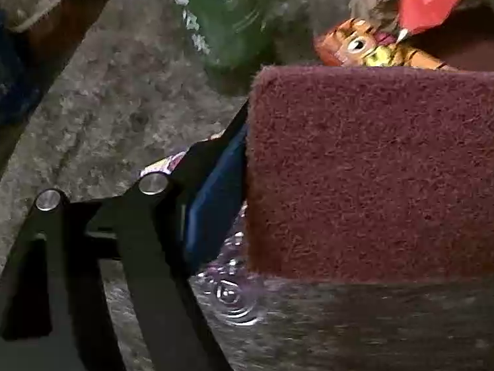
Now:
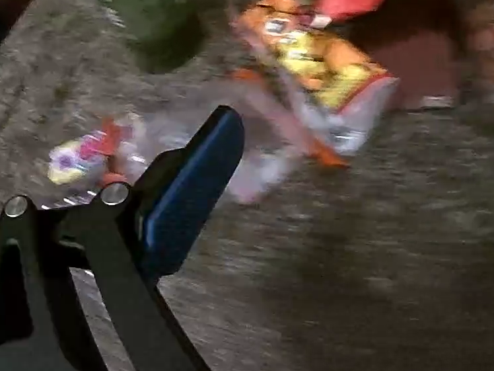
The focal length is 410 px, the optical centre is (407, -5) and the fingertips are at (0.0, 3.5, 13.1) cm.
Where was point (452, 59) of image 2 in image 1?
out of view
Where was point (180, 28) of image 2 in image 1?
[262, 53]
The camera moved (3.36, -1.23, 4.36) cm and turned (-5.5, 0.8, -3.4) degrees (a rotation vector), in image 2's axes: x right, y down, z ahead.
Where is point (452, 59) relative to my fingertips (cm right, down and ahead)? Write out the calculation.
In image 1: out of view, so can't triangulate
Depth by eye: about 20.8 cm
Right of the camera = (x - centre x) * depth / focal length = (452 - 407) * 20.8 / 410 = 2.3 cm
Down from the camera = (y - centre y) * depth / focal length = (59 - (-5)) * 20.8 / 410 = 3.2 cm
Offset = (right, down, depth) - fingertips = (2.3, 3.2, 20.8) - (0.0, 3.5, 13.1) = (2.3, -0.3, 7.7) cm
Would closing now pinch that exact spot? no
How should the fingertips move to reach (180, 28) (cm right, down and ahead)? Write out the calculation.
In image 1: (262, 53)
Lens distortion: too large to triangulate
Depth by eye: about 21.6 cm
Right of the camera: about -13.5 cm
Down from the camera: about 2.0 cm
Offset = (right, down, depth) - fingertips = (-13.5, 2.0, 21.6) - (0.0, 3.5, 13.1) = (-13.5, -1.5, 8.5) cm
Would closing now pinch that exact spot? no
